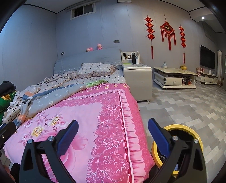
please estimate depth for the bed at (90,115)
[millimeters] 467
please estimate depth for the spot at (144,161)
[millimeters] 196
please estimate depth for the spot at (101,47)
[millimeters] 2102
please estimate depth for the spot at (64,42)
[millimeters] 2066
please estimate depth for the spot at (142,97)
[millimeters] 1424
please estimate depth for the spot at (176,129)
[millimeters] 342
Depth of the spot at (83,56) from the viewer, in millimeters? 2063
